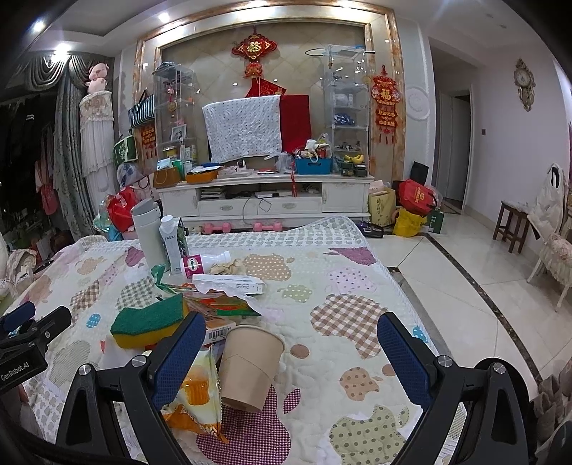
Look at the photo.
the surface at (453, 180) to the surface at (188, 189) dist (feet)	13.4
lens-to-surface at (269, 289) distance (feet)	1.3
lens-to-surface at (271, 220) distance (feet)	6.1
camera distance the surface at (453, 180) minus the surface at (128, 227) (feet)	3.9
